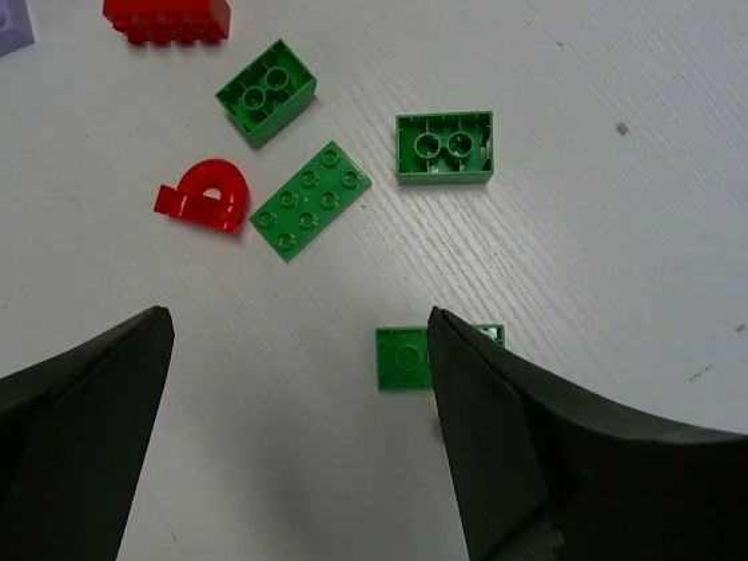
Operator: To close the horizontal gap between the red lego seen at (162, 11) and the gripper by moving only the gripper, should it be shifted left or right?
Robot: left
Operator: After swapping the green lego seen at (315, 195) with the red lego seen at (162, 11), is the red lego seen at (162, 11) on the left or right side of the green lego seen at (315, 195), as seen by the camera?
Robot: right
